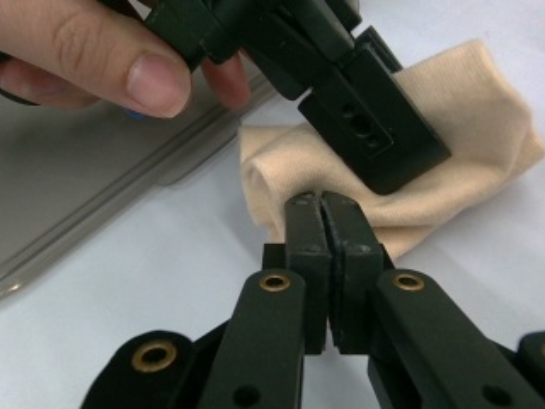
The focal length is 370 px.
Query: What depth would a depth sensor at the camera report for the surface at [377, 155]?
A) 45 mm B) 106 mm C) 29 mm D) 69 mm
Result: B)
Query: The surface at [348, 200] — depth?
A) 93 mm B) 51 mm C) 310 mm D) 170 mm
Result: A)
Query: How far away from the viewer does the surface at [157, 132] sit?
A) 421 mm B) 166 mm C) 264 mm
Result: B)
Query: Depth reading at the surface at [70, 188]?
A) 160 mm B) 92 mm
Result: A)
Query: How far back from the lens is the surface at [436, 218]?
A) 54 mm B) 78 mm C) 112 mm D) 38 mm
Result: C)
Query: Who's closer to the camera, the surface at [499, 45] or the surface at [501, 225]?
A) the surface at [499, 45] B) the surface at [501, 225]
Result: B)
